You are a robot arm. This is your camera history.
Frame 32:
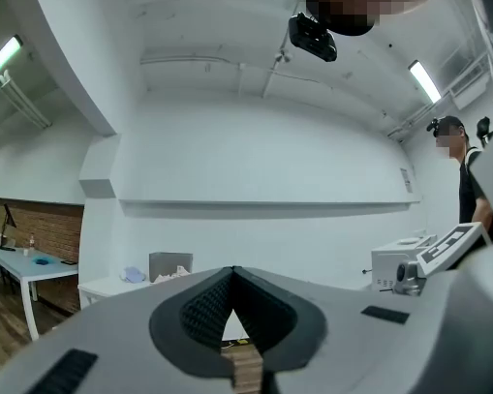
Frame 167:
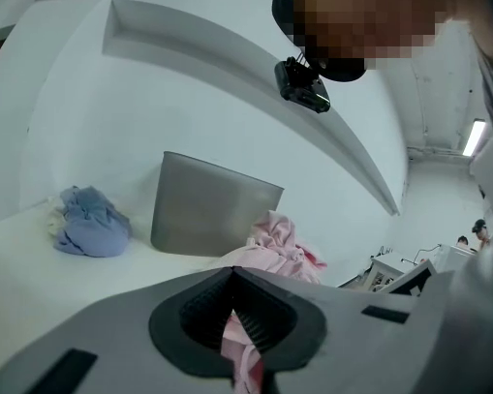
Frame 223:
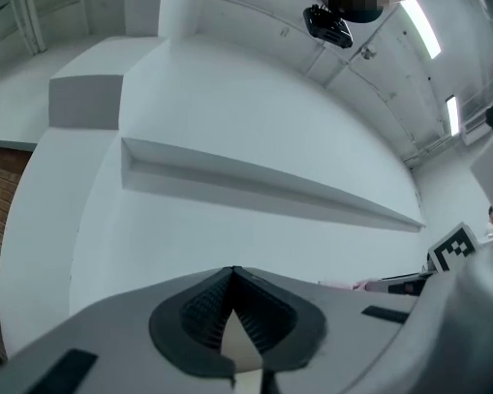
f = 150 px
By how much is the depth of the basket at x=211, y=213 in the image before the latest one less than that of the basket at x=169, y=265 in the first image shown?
0.64 m.
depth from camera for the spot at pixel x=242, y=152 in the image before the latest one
~0.60 m.
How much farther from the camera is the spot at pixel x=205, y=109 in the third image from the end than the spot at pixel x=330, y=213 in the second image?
0.51 m.
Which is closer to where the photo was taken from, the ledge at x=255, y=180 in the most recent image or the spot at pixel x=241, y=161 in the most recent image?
The spot at pixel x=241, y=161 in the most recent image.
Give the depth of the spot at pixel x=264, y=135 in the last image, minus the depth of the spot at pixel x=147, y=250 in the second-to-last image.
0.38 m.
